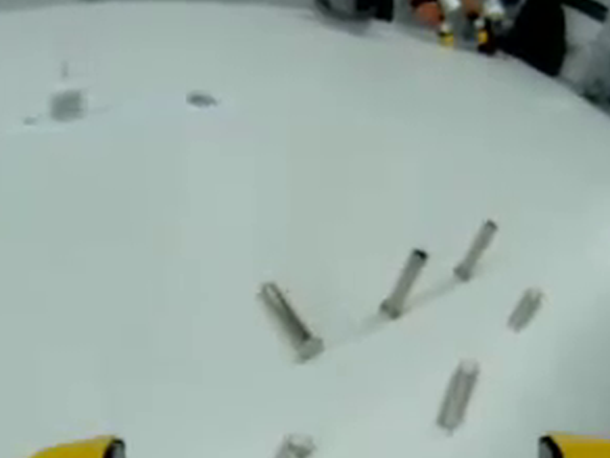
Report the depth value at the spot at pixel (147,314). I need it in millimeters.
264 millimeters

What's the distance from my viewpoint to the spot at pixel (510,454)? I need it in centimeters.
24 centimeters

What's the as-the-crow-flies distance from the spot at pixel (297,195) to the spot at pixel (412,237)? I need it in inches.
4 inches

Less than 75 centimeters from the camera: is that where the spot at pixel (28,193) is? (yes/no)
yes

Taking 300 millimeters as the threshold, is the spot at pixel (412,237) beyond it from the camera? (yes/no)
yes

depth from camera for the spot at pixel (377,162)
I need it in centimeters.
50 centimeters

